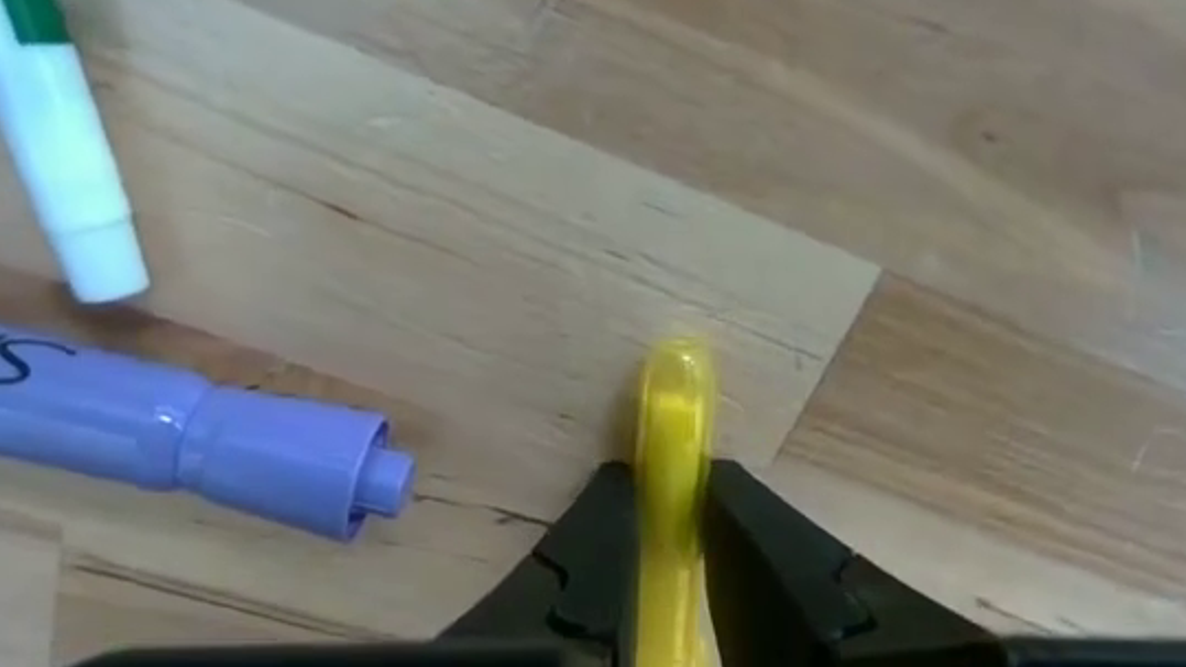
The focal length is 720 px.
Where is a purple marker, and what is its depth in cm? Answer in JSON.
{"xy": [25, 397], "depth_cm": 8.3}
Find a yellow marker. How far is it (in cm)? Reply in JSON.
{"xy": [678, 379], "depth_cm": 9.3}
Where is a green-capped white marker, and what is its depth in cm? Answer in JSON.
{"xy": [5, 12], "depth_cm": 7.2}
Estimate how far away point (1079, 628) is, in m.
0.117
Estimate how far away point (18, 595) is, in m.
0.117
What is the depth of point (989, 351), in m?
0.096
